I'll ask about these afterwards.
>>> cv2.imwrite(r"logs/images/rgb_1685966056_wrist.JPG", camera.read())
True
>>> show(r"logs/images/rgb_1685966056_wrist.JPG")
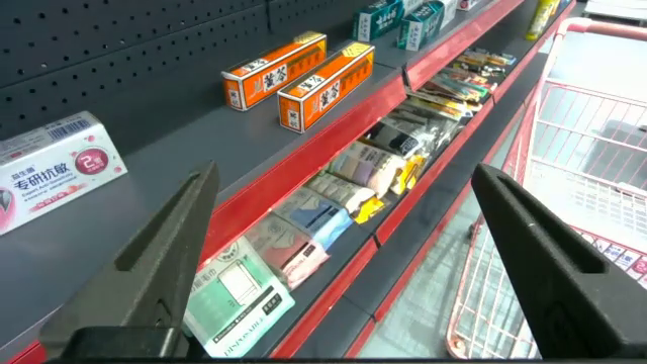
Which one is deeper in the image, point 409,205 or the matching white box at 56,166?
point 409,205
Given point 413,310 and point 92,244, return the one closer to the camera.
point 92,244
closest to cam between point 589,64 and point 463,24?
point 463,24
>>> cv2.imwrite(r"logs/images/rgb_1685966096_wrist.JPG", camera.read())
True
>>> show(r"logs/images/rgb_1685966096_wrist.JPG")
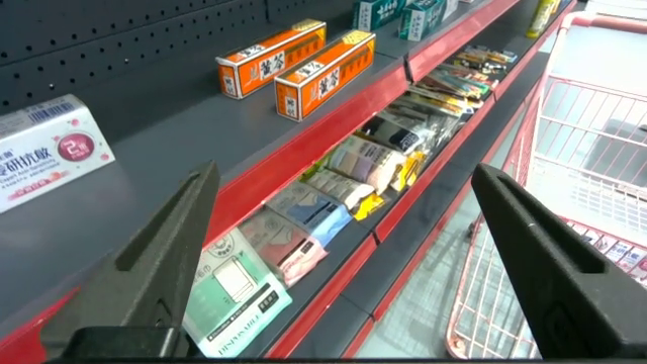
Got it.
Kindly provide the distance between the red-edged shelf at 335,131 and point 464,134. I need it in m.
about 0.855 m
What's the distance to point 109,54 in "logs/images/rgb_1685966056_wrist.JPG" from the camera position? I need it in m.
about 0.478 m
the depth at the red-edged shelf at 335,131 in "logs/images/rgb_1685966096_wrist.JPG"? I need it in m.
about 0.401 m
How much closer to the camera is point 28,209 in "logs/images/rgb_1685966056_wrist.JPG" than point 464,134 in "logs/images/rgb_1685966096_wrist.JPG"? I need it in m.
0.804 m
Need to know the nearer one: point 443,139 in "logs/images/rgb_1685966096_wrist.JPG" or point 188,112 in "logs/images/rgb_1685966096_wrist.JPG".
point 188,112 in "logs/images/rgb_1685966096_wrist.JPG"
